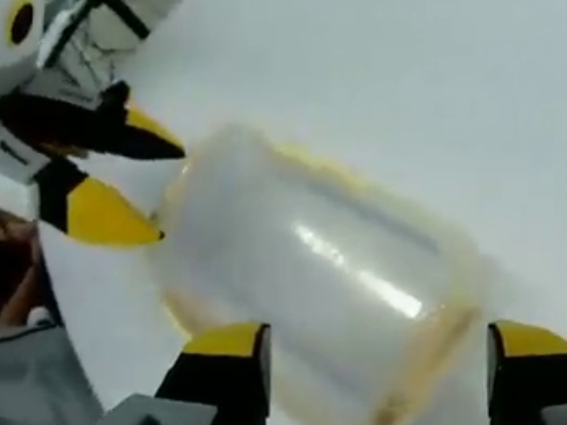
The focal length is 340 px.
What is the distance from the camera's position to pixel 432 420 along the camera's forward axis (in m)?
0.159

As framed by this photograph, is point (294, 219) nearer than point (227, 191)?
Yes

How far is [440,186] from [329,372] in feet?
0.456

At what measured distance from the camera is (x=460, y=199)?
191 mm

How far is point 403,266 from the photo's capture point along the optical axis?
0.199 m

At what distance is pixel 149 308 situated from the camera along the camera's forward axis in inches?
12.07

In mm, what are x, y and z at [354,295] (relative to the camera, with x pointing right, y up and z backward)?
(42, -53, -210)

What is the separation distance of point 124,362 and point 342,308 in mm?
247

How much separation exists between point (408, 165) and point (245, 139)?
15.4 cm

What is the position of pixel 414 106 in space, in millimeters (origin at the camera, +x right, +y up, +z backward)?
(94, 77, -229)

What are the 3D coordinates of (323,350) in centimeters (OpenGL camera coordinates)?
(2.1, -8.9, -20.9)

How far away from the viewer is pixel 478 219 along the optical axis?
182 millimetres

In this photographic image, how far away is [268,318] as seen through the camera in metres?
0.237

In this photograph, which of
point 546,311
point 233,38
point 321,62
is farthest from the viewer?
point 233,38

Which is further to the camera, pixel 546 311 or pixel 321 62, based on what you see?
pixel 321 62

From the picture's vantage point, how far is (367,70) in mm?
264

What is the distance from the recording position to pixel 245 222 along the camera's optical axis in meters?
0.276

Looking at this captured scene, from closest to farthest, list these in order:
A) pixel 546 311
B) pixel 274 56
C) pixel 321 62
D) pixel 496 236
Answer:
pixel 546 311, pixel 496 236, pixel 321 62, pixel 274 56

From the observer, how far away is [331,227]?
234 mm

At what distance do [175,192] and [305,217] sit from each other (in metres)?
0.156

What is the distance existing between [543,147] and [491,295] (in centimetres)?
10.2

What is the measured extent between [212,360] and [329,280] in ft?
0.438

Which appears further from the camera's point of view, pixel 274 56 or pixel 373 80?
pixel 274 56
